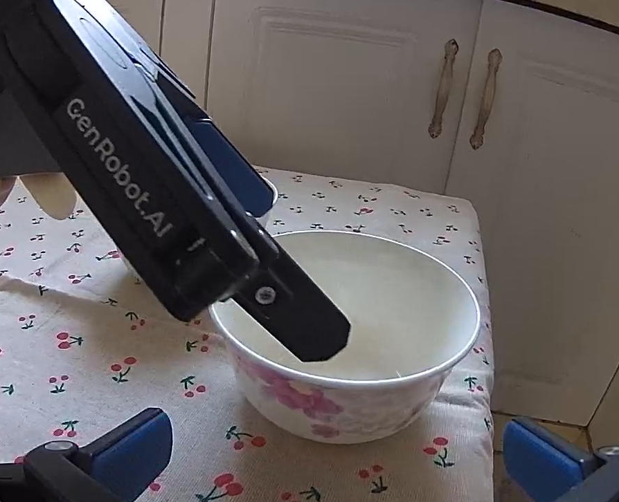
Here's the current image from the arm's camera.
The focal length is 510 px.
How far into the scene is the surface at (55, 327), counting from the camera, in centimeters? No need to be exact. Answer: 26
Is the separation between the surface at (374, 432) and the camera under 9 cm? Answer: no
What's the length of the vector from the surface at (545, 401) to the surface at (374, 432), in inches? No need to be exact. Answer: 32
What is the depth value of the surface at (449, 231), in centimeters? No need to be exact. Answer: 42
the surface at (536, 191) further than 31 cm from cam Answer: yes
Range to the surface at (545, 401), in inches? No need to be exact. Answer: 33
